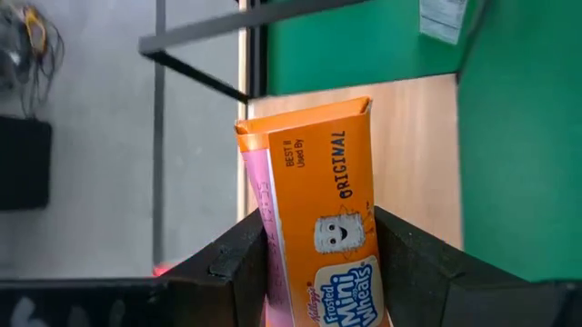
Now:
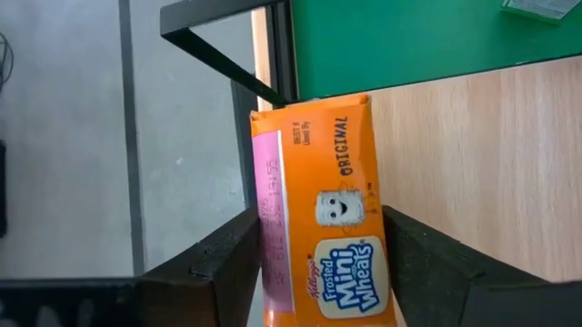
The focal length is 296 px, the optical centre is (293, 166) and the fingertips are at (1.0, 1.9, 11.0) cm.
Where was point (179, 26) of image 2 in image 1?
[155, 51]
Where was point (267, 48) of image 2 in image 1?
[245, 57]
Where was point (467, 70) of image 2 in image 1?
[397, 76]
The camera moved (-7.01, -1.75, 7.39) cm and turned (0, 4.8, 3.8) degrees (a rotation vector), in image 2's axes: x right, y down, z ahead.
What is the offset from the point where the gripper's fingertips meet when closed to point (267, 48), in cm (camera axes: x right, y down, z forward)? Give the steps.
Same point in image 1: (245, 57)
Lens distortion: small
With the camera's turn undone = (245, 57) rotated by (0, -4.8, -3.8) degrees = (212, 59)
Disparity in x = 212 - 267 = -55 px
Pixels from centre = 212 - 293 = -81 px
Depth = (focal length * move right - pixels from centre * move ahead) / disparity = (296 * (-7.01) - (-81) * 7.39) / (-55) = (-2074.96 - (-598.59)) / (-55) = -1476.37 / (-55) = 26.8 cm
Right of the camera = (x - centre x) * depth / focal length = (267 - 293) * 26.8 / 296 = -2.4 cm
Down from the camera = (y - centre y) * depth / focal length = (48 - 166) * 26.8 / 296 = -10.7 cm
Offset = (right, down, depth) - fingertips = (-2.4, -10.7, 26.8) - (1.0, 1.9, 11.0) = (-3.4, -12.6, 15.8) cm
Is that point where the fingertips would close? no
